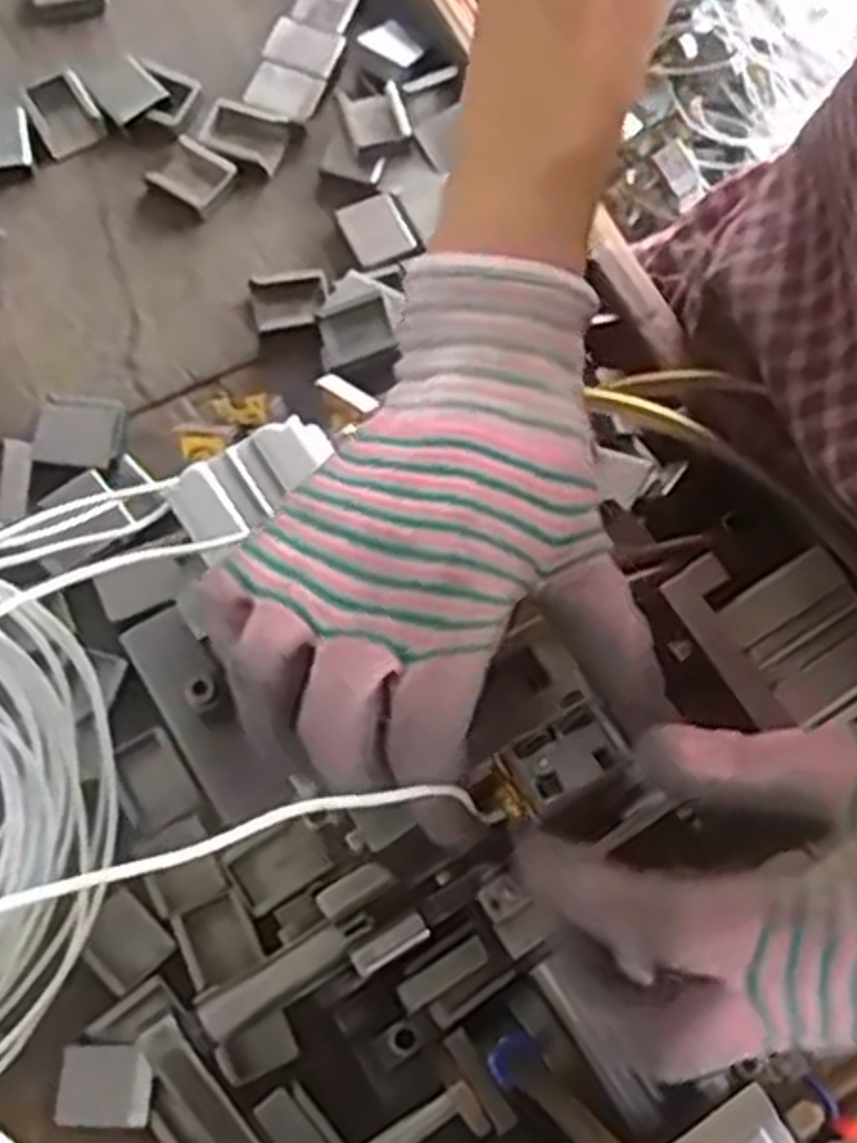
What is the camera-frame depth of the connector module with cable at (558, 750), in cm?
33.8
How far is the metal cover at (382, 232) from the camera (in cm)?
50.0
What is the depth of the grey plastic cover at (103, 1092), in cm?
38.8
